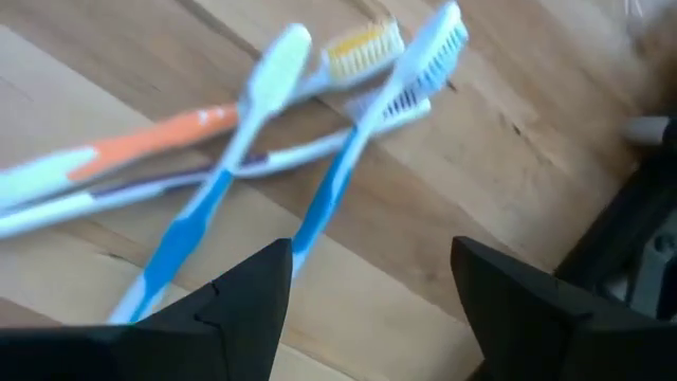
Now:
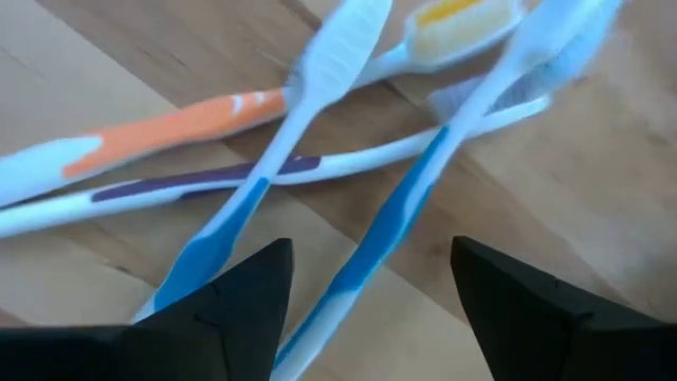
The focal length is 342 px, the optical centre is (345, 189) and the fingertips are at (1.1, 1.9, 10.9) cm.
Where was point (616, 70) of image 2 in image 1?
[477, 78]
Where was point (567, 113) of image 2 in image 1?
[448, 113]
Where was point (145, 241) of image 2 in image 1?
[133, 229]
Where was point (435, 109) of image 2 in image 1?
[350, 114]
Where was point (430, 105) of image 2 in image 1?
[346, 111]
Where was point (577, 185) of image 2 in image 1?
[462, 165]
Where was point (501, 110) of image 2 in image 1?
[395, 113]
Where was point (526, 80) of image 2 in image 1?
[408, 91]
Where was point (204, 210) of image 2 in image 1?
[181, 199]
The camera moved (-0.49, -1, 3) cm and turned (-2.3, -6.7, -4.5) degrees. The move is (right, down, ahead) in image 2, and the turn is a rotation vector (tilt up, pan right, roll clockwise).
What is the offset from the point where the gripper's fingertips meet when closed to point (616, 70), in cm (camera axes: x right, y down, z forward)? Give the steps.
Match in image 1: (477, 78)
Lens distortion: small
Corrected for the turn = (477, 78) rotated by (2.3, 6.7, 4.5) degrees = (537, 69)
Parallax in x = 537 - 616 = -79 px
Pixels from centre = 537 - 345 = 192 px
Depth = (focal length · move right - pixels from centre · move ahead) / parallax = (342 · (-0.49) - 192 · 3) / (-79) = (-167.58 - 576) / (-79) = -743.58 / (-79) = 9.4 cm
Right of the camera = (x - centre x) · depth / focal length = (616 - 345) · 9.4 / 342 = 7.4 cm
Down from the camera = (y - centre y) · depth / focal length = (70 - 189) · 9.4 / 342 = -3.3 cm
Offset = (right, down, depth) - fingertips = (7.4, -3.3, 9.4) - (1.1, 1.9, 10.9) = (6.3, -5.2, -1.5) cm
Between the fingers? no
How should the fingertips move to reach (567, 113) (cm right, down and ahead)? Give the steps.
Match in image 1: (448, 113)
Lens distortion: small
Corrected for the turn = (448, 113) rotated by (2.3, 6.7, 4.5) degrees = (501, 105)
Parallax in x = 501 - 567 = -66 px
Pixels from centre = 501 - 345 = 156 px
Depth = (focal length · move right - pixels from centre · move ahead) / parallax = (342 · (-0.49) - 156 · 3) / (-66) = (-167.58 - 468) / (-66) = -635.58 / (-66) = 9.6 cm
Right of the camera = (x - centre x) · depth / focal length = (567 - 345) · 9.6 / 342 = 6.2 cm
Down from the camera = (y - centre y) · depth / focal length = (113 - 189) · 9.6 / 342 = -2.1 cm
Offset = (right, down, depth) - fingertips = (6.2, -2.1, 9.6) - (1.1, 1.9, 10.9) = (5.1, -4.0, -1.3) cm
Between the fingers? no
